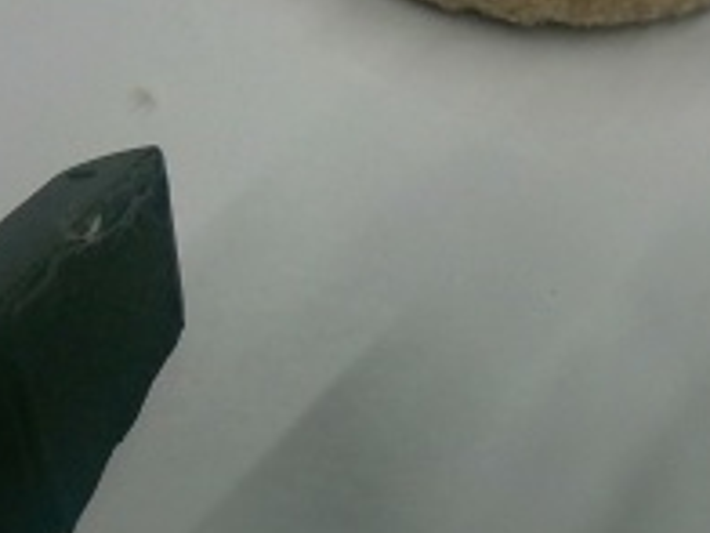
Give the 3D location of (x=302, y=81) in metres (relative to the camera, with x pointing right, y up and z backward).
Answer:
(-0.010, 0.037, -0.159)

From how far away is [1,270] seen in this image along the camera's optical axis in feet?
0.243

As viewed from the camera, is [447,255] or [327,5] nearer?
[447,255]

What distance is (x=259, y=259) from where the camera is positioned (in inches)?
5.45

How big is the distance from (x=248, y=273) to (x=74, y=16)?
3.09 inches

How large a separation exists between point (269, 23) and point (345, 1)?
17 mm

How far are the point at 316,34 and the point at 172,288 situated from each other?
86 mm

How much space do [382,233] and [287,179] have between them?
0.021m

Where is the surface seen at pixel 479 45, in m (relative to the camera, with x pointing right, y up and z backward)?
(0.026, 0.046, -0.160)

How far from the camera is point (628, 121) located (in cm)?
14.8

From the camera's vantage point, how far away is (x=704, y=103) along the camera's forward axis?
0.148 metres

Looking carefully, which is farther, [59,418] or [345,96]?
[345,96]

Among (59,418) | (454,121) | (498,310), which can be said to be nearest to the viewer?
(59,418)

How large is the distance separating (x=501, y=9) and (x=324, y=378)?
0.082 meters

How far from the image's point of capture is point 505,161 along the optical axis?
14.5 cm

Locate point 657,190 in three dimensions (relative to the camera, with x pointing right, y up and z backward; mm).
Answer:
(55, 14, -139)

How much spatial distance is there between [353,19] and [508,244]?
0.210 ft

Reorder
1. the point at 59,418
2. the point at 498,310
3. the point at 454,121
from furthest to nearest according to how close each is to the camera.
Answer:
the point at 454,121
the point at 498,310
the point at 59,418

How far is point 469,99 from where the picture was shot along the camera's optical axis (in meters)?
0.153

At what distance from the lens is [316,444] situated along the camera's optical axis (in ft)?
0.396

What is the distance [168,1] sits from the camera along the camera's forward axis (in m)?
0.174

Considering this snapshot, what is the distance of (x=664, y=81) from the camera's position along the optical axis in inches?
5.98
